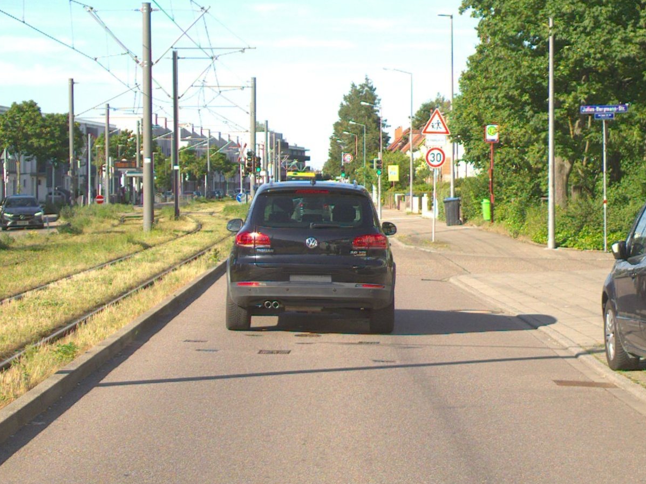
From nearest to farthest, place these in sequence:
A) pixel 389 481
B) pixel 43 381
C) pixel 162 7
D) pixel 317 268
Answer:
1. pixel 389 481
2. pixel 43 381
3. pixel 317 268
4. pixel 162 7

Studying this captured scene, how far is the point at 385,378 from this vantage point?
606 inches

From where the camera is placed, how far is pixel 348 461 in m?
10.6

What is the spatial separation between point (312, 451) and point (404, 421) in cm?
164

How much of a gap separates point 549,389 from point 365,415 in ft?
7.34

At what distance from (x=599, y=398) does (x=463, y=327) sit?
24.2 ft

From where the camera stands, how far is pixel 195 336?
1940 cm

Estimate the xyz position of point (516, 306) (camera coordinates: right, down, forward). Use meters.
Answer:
(2.73, 0.91, 26.12)

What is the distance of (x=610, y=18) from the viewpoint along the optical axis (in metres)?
46.5

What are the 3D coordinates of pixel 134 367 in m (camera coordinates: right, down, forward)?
(-1.63, 1.08, 15.99)

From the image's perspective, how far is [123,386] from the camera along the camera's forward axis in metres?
14.5

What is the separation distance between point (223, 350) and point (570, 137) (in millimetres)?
31708

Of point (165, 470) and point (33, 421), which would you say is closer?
point (165, 470)

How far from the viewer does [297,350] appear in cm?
1810

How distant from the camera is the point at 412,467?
10.4m

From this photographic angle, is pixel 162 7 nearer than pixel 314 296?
No

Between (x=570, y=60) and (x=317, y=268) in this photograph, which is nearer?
(x=317, y=268)

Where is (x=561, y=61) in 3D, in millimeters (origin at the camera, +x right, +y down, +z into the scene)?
(6464, -4864, 49961)

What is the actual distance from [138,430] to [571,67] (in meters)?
40.6

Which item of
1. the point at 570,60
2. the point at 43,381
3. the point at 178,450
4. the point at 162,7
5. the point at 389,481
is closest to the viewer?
the point at 389,481

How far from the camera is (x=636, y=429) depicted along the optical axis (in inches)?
479

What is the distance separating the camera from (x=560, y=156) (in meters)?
60.1

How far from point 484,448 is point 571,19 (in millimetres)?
38874
